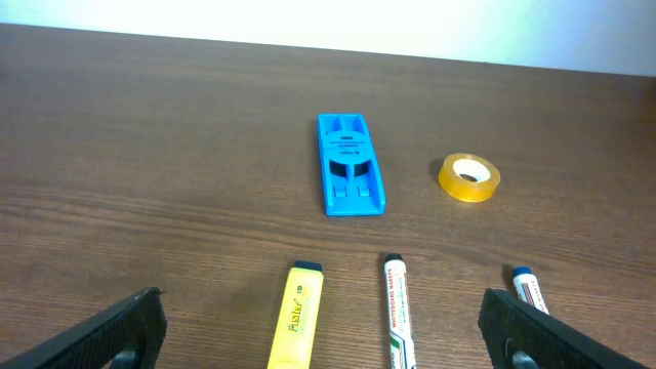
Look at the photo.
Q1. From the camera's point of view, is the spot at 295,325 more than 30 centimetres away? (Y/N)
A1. N.

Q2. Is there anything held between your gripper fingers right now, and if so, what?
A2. Nothing, the gripper is empty

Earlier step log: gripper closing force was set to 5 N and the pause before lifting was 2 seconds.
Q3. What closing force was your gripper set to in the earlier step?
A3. The gripper closing force was set to 5 N.

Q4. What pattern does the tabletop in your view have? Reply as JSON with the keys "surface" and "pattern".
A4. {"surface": "tabletop", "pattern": "wood grain"}

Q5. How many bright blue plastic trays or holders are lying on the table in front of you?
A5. Just one

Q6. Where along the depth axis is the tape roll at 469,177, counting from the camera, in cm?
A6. 33.9

